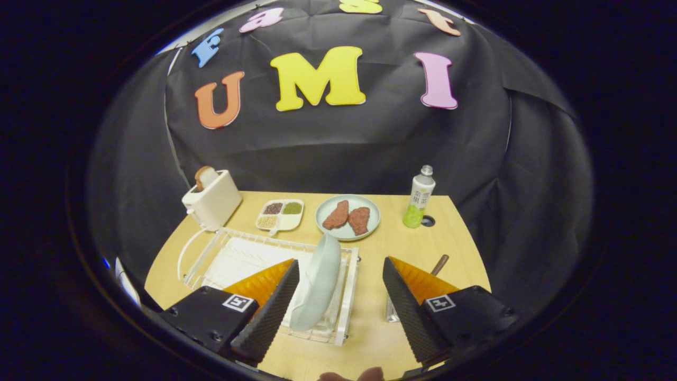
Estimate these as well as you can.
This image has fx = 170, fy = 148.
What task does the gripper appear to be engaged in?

Handling a plate at a dish rack

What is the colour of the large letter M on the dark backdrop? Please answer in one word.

Yellow

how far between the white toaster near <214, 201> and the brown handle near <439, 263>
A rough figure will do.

664 mm

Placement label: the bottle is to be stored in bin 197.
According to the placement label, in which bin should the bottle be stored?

Bin 197

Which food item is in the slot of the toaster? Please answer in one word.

Bread

